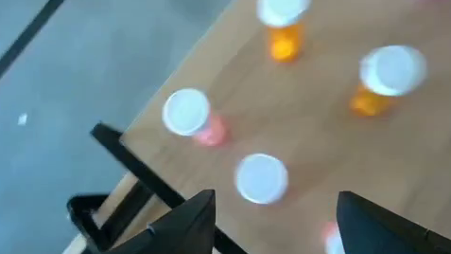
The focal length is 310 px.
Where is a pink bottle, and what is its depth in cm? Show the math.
Location: (190, 120)
Edge pixels: (189, 136), (206, 96)
Size in pixels = √((206 - 189)² + (136 - 96)²) = 43 px
Real size ≈ 2.4 cm
Depth = focal length × real size / size in pixels = 310 × 2.4 / 43 = 17.3 cm
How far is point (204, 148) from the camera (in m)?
0.231
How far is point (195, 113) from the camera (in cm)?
17.1
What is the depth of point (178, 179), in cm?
22.9
